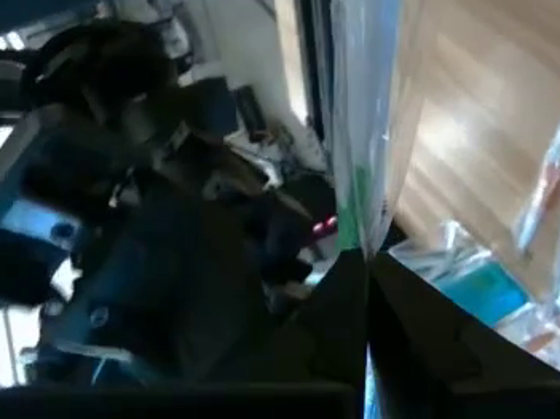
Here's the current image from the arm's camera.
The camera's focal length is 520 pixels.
<question>Need depth of pixel (249,196) from the camera. [cm]</question>
<answer>20.0</answer>
<question>How far apart, point to point, are pixel (93,204) and pixel (372,278) in cm?</question>
<answer>10.1</answer>
<question>Can you see whether pixel (431,176) or pixel (321,311) is farther from the camera?</question>
<answer>pixel (431,176)</answer>
<question>Determine the distance from pixel (249,196) to pixel (429,180). [cm]</question>
<answer>40.9</answer>
<question>What's the z-distance of pixel (372,278) from the camera in cm?</question>
<answer>8.8</answer>
<question>In three-dimensional space, how far apart are pixel (431,176) and pixel (321,311) in cm?</question>
<answer>51.2</answer>
